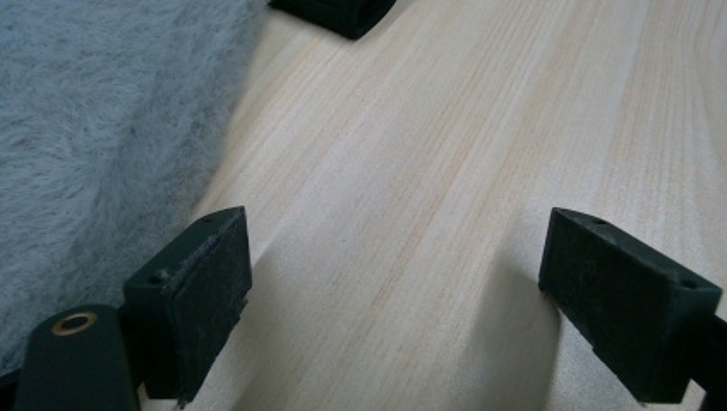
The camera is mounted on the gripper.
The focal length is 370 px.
Tell me which of the spot at pixel (278, 266) and the spot at pixel (374, 71) sits nearer to the lens.
A: the spot at pixel (278, 266) B: the spot at pixel (374, 71)
-> A
Tell me which of the spot at pixel (695, 240) and the spot at pixel (664, 96) sits nearer to the lens.
A: the spot at pixel (695, 240) B: the spot at pixel (664, 96)
-> A
From the camera, how far is the spot at pixel (523, 338)?
A: 3 inches B: 4 inches
-> B
I want to know how far the spot at pixel (270, 314) is from the camera.
A: 4 inches B: 1 inch C: 2 inches
-> A
